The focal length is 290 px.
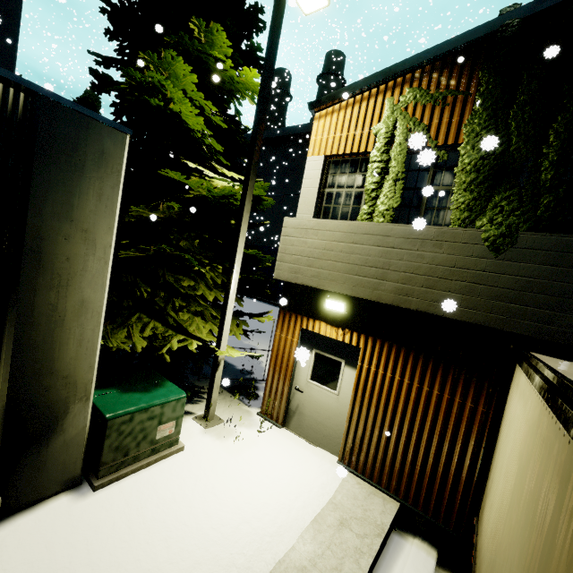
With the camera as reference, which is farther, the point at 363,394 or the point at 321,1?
the point at 321,1

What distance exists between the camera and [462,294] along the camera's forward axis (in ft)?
15.4

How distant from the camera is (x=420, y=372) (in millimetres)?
5172

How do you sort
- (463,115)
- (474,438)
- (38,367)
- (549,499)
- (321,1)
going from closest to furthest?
(549,499), (38,367), (474,438), (463,115), (321,1)

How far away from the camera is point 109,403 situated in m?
4.53

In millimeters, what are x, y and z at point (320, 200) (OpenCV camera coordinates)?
(809, -2027, 6723)

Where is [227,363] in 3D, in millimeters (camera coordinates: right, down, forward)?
(-2119, 2798, 10352)

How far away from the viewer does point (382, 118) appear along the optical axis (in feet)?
18.9

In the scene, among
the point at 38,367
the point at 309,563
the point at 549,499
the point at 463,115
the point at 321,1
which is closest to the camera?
the point at 549,499

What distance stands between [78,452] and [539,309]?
6.95 meters

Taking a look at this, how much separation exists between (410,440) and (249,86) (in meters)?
8.74

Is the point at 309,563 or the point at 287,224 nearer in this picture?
the point at 309,563

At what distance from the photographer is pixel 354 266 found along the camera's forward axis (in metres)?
5.80

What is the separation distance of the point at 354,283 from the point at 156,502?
16.0 ft

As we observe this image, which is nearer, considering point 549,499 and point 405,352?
point 549,499

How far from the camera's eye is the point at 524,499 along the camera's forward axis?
2027mm

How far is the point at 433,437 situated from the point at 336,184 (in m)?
5.37

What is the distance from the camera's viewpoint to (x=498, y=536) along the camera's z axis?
2609mm

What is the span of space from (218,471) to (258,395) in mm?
3077

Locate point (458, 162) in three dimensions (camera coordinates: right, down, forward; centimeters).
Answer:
(291, -209, 483)

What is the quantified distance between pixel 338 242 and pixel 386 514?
5.00 meters

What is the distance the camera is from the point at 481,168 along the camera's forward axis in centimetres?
462

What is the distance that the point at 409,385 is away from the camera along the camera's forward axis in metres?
5.27
